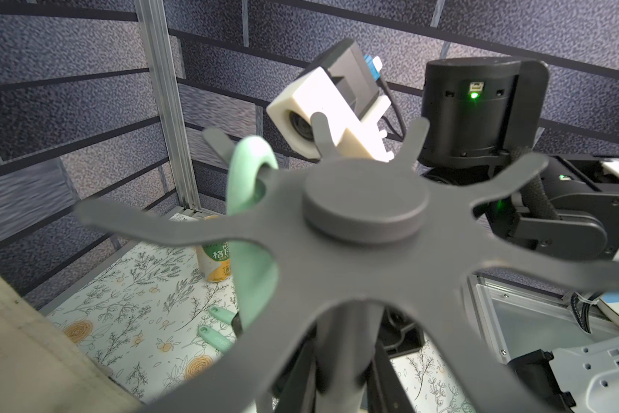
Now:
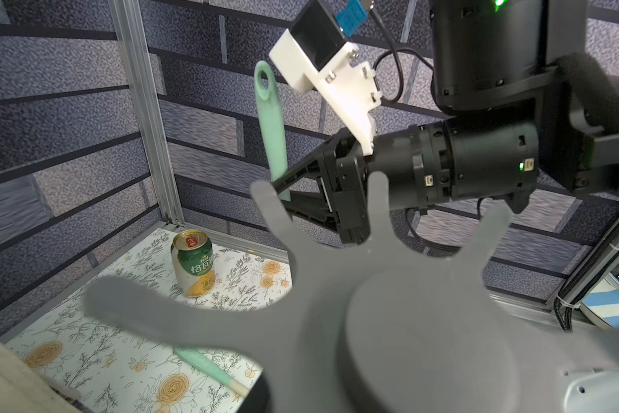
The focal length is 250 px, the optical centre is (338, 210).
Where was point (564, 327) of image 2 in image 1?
[581, 322]
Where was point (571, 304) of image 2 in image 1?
[589, 300]
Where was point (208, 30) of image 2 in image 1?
[230, 12]
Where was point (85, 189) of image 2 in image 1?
[108, 173]
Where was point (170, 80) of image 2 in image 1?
[190, 63]
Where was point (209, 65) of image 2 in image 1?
[230, 49]
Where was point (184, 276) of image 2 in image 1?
[207, 261]
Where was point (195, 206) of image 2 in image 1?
[212, 192]
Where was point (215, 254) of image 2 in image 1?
hidden
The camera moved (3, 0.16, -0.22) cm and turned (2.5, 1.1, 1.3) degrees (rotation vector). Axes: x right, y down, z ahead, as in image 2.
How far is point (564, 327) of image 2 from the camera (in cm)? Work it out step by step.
In image 1: (581, 322)
Lens distortion: small, but non-square pixels can throw off triangulation
Depth ≈ 56.3 cm
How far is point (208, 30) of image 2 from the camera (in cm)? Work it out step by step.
In image 1: (230, 12)
Lens distortion: small, but non-square pixels can throw off triangulation
Depth ≈ 46.4 cm
